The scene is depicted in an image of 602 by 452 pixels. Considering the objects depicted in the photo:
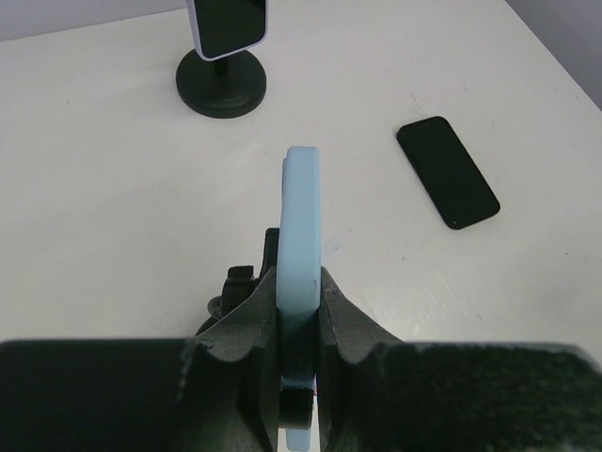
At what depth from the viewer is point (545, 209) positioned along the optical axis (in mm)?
472

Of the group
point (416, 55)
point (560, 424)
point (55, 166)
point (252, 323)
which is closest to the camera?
point (560, 424)

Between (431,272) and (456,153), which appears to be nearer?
(431,272)

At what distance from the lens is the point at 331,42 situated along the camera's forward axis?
1.735 ft

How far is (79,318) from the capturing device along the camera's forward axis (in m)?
0.343

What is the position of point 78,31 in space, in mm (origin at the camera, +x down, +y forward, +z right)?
(-258, 471, -290)

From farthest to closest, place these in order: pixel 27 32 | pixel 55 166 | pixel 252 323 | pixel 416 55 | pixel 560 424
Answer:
1. pixel 416 55
2. pixel 27 32
3. pixel 55 166
4. pixel 252 323
5. pixel 560 424

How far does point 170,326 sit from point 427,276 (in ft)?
0.904

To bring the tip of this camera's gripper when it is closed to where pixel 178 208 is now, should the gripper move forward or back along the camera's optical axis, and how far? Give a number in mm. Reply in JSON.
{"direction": "forward", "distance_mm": 250}

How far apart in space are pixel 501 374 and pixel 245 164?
419 millimetres

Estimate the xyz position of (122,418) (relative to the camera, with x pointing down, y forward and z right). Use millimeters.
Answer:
(15, 30, -15)

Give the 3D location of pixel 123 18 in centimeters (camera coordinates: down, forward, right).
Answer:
(-28.6, 48.9, -24.1)

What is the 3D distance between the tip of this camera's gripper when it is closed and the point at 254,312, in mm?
55

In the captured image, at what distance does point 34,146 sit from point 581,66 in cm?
80.5

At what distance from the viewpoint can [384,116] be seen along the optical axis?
0.490 m

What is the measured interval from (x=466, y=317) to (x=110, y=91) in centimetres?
49.0

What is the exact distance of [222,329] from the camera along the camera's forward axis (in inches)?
3.32

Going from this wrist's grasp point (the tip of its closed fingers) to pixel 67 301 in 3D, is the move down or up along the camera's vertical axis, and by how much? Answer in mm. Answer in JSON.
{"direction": "down", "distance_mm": 49}

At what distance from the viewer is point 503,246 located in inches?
17.37

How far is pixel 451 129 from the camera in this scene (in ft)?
1.590

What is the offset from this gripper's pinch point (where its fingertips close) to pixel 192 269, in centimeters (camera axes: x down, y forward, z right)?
(2.1, 22.7, -11.2)

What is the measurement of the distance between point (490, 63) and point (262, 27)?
390mm

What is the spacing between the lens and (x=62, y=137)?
41.1cm

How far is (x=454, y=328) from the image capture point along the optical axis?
39.3 centimetres

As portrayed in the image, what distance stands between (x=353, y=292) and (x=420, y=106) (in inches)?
11.20

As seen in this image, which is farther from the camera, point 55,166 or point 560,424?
point 55,166

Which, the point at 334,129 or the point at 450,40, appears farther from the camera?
the point at 450,40
